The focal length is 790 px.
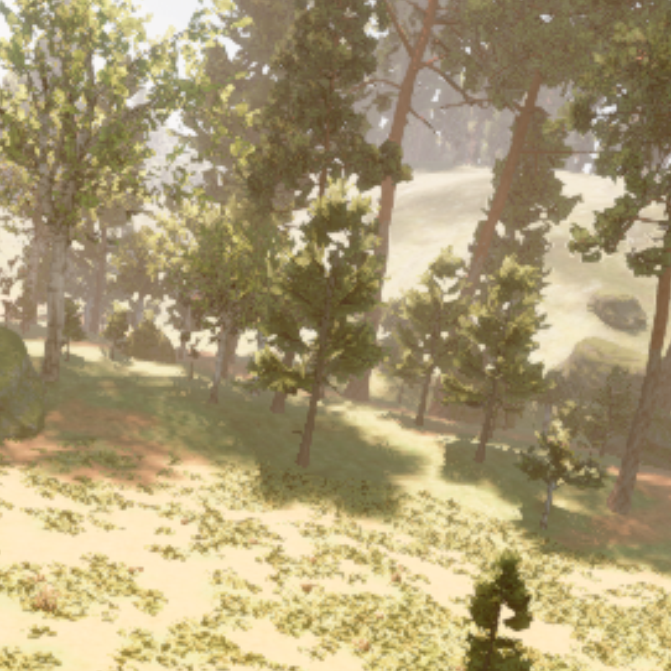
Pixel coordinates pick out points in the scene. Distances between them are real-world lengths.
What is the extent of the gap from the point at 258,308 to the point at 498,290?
1339 centimetres

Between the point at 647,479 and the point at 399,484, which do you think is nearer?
the point at 399,484

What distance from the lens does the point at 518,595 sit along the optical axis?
2124cm

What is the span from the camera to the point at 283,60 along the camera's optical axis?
44.0 meters

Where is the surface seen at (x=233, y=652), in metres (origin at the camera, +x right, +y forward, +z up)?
(-2.63, 19.80, -8.32)

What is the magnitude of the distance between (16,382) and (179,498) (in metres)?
11.1

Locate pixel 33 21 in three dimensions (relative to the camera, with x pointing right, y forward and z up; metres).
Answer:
(-14.67, 40.76, 14.95)

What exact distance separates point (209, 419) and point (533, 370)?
711 inches

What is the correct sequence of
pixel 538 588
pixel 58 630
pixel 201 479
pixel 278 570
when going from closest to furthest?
pixel 58 630
pixel 278 570
pixel 538 588
pixel 201 479

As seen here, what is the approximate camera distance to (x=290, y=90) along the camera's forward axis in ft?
152

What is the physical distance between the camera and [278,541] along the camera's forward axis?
29955mm

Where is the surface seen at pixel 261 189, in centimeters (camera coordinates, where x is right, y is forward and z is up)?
(-386, 4268, 733)

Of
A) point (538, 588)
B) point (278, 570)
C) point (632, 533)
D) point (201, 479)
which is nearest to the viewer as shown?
point (278, 570)

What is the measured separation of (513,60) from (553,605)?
37924 millimetres

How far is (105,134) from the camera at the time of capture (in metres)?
38.0

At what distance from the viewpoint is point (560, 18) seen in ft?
186

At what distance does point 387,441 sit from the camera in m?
45.5

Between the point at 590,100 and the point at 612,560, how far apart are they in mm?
24309

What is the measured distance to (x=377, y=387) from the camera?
69251mm

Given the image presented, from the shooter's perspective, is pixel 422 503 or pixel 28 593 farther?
pixel 422 503

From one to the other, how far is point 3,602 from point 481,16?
50.2 meters

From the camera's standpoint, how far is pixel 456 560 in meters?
31.7

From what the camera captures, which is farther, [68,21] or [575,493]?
[575,493]
